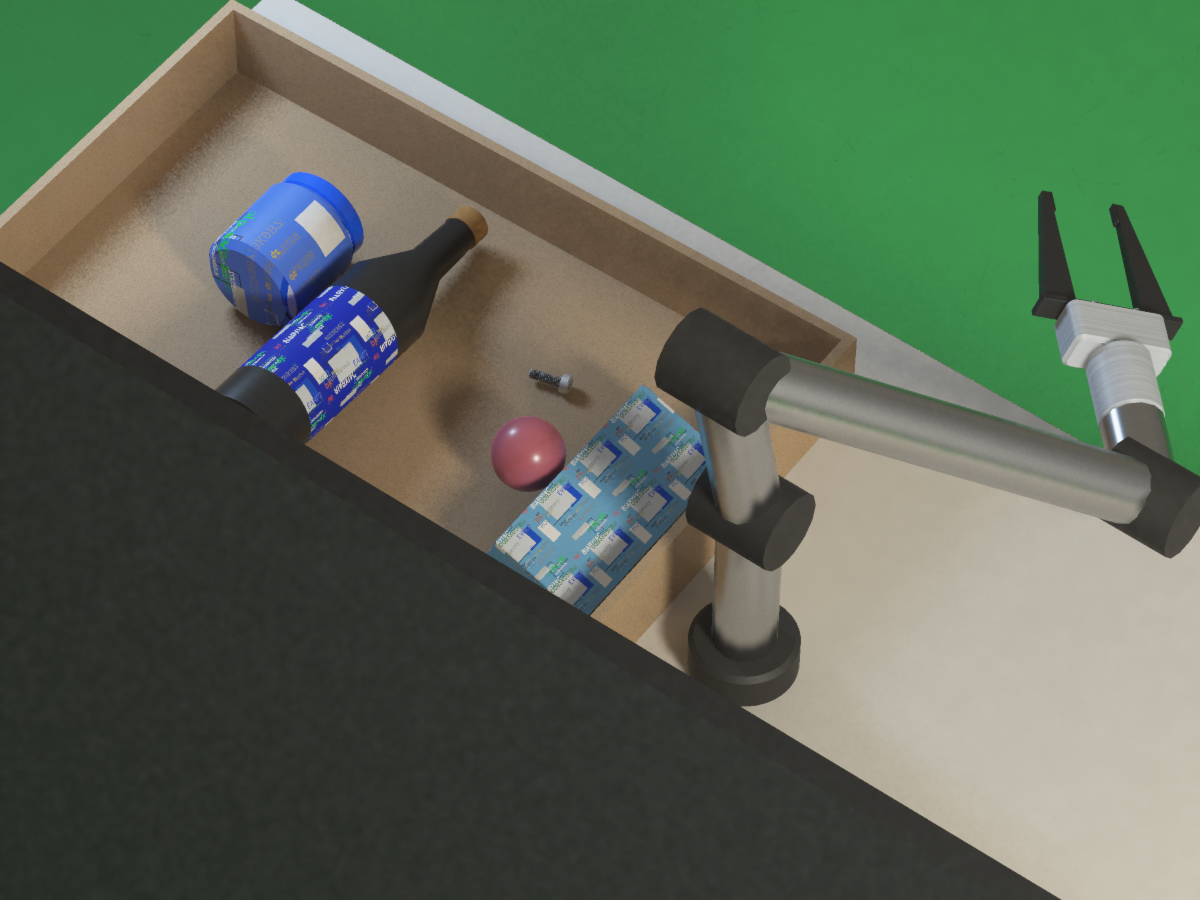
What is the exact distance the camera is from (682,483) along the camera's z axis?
3881mm

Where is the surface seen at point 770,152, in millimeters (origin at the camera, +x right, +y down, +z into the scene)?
(166, -290, 5086)

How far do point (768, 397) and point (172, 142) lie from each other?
80.6 cm

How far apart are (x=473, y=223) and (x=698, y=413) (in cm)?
55.0

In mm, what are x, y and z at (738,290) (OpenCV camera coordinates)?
(105, -121, 3964)

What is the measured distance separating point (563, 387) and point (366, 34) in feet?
4.20

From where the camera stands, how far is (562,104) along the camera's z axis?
16.812 feet

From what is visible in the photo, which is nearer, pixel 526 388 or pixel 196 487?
pixel 196 487

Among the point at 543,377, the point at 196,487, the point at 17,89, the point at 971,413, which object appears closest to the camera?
the point at 196,487

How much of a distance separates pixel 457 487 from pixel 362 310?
15.2 centimetres

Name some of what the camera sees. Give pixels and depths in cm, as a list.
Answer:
- ball (527,453): 385.3 cm
- jar (286,249): 396.7 cm

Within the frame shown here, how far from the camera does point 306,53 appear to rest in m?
4.11

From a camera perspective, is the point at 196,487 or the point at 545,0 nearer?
the point at 196,487

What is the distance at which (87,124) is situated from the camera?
16.742 feet

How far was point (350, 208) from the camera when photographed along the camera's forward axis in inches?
157.80

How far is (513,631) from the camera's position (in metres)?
3.15

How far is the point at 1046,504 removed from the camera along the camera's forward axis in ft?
12.87

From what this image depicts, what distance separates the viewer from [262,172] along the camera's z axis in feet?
13.53
